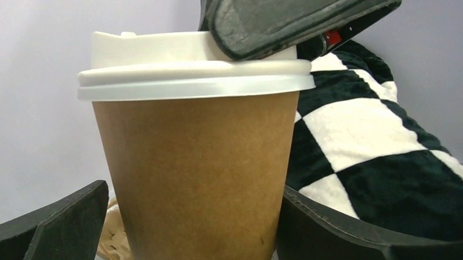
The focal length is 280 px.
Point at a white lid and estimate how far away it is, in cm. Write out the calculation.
Pixel: (157, 66)
Edges: (195, 32), (195, 97)
Apparent span = 97 - 32 = 65 px
Actual span ≈ 1.8 cm
Distance = focal length * actual span / apparent span = 280 * 1.8 / 65 = 7.8 cm
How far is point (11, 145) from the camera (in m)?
0.576
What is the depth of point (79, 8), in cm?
57.6
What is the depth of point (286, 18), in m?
0.076
